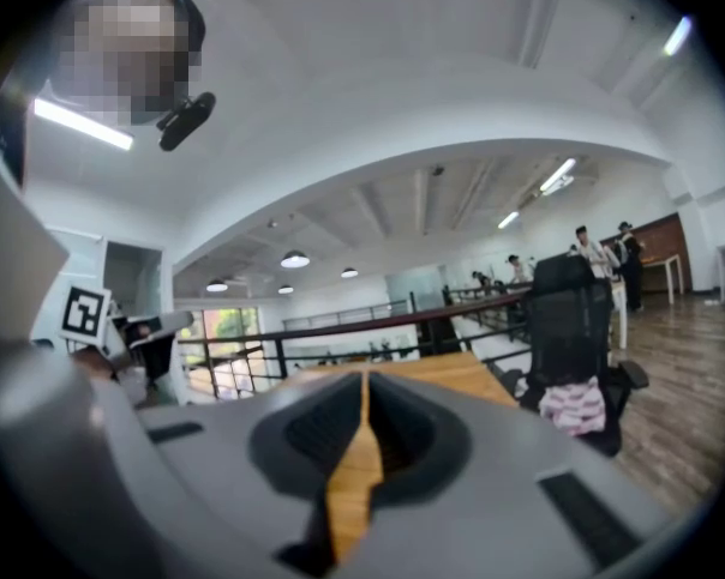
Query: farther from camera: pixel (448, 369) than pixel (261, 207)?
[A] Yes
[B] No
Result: B
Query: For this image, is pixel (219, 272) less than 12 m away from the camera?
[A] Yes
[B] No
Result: A
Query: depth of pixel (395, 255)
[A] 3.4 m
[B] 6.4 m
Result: B
